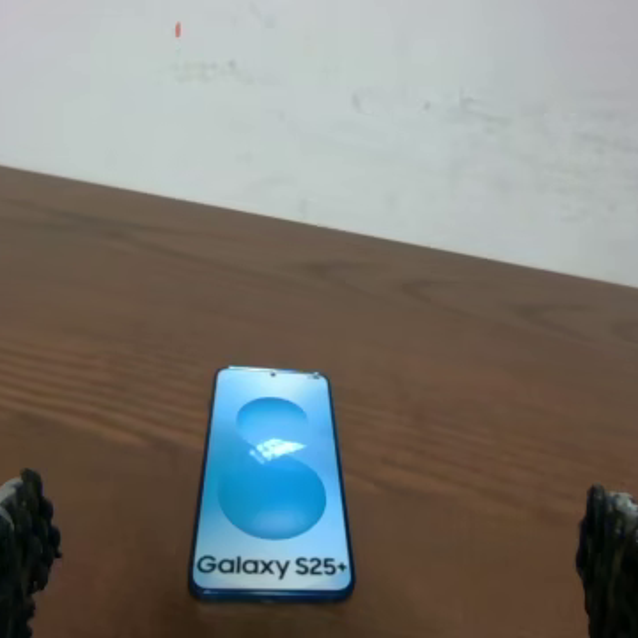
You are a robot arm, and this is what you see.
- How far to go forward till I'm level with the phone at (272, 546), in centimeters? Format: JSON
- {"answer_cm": 12.5}
